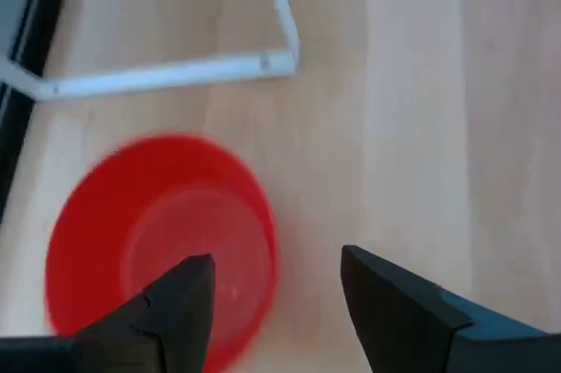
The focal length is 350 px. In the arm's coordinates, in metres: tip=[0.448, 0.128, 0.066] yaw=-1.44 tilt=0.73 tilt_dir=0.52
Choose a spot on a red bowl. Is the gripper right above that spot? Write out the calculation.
Red bowl: pixel (168, 204)
Where the gripper would land: (307, 277)
Offset right in the picture ≈ -0.075 m
Offset up in the picture ≈ 0.042 m
Picture right, in the arm's axes = (cos(yaw), sin(yaw)) = (cos(-1.44), sin(-1.44)) = (0.130, -0.991)
Picture up, in the arm's axes = (-sin(yaw), cos(yaw)) = (0.991, 0.130)
Move = offset right * picture right + offset up * picture up = -0.075 * (0.130, -0.991) + 0.042 * (0.991, 0.130) = (0.032, 0.080) m
New position = tip + move = (0.448, 0.128) + (0.032, 0.080) = (0.480, 0.208) m
Distance to move = sqrt(0.032^2 + 0.080^2) = 0.086 m
Lined up (within 0.02 m)? 0.086 >= 0.02, so no
